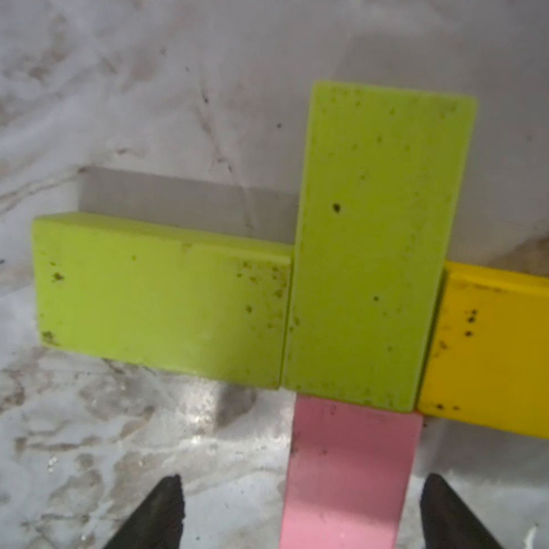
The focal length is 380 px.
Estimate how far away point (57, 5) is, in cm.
8.5
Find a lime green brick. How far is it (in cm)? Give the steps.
Position in the image: (167, 298)
Edge pixels: (35, 278), (284, 317)
Size in the image = √((284 - 35)² + (317 - 278)²) = 252 px
True size ≈ 5.8 cm
Distance = focal length · true size / size in the image = 380 · 5.8 / 252 = 8.7 cm
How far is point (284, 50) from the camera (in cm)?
8.1
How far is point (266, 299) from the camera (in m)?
0.080
